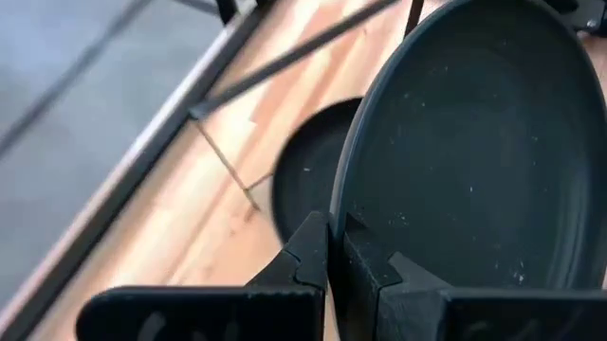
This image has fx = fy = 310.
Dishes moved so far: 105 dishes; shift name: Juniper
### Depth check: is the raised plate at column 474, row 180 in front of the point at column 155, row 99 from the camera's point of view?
yes

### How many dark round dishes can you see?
Two dishes

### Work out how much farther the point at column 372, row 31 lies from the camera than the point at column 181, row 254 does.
about 11.4 cm

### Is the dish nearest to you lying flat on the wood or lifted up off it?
It is lifted up off the wood.

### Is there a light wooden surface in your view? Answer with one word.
Yes

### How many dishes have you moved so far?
I have moved 105 dishes so far.

